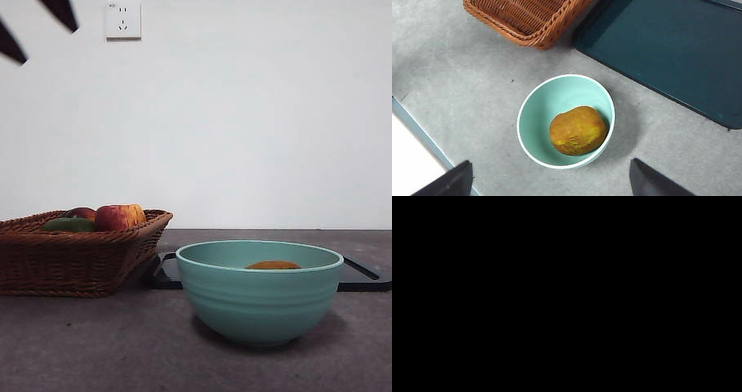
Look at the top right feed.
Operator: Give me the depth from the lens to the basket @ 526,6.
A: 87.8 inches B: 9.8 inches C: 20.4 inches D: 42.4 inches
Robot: C
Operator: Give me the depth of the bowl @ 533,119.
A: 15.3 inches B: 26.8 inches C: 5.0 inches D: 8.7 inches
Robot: A
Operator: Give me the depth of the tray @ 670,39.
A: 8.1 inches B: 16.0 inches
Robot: B
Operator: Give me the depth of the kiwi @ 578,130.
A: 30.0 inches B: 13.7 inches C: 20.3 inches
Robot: B
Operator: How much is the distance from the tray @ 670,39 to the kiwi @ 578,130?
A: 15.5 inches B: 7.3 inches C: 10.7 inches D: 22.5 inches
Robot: B
